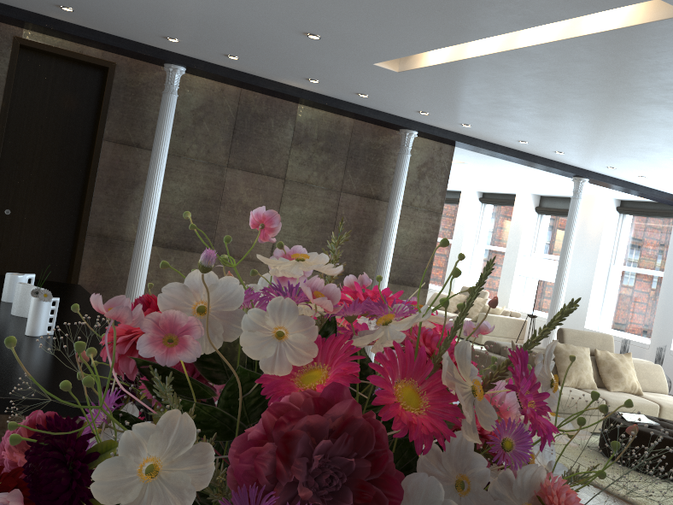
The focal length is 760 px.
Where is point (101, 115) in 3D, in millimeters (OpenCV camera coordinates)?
(-2427, -1410, 7849)

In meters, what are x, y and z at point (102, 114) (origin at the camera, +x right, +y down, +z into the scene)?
(-2.41, -1.42, 7.85)

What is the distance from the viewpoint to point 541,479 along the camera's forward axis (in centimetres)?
56

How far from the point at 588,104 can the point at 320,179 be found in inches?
136

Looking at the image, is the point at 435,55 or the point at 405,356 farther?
the point at 435,55

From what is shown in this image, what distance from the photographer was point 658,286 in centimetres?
1241

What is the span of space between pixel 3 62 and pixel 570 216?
7418mm

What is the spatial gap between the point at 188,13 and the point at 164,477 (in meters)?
6.09

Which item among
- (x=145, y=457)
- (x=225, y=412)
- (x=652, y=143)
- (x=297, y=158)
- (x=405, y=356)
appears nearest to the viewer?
(x=145, y=457)

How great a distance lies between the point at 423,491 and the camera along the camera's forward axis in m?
0.47

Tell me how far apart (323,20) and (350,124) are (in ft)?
11.9

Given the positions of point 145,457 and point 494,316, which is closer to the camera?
point 145,457

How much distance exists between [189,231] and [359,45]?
10.8ft

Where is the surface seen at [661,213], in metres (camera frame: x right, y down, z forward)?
(5.36, -0.65, 12.43)

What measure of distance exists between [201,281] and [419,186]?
9257 mm

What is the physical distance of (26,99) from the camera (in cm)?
773

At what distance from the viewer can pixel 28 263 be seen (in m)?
7.90

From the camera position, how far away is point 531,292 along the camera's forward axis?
1499 centimetres

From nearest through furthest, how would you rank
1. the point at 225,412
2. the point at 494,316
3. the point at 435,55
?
the point at 225,412 → the point at 435,55 → the point at 494,316

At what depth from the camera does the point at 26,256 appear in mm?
7888

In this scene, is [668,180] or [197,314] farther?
[668,180]

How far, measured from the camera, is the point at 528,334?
1441cm

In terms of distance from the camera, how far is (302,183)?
29.5 feet
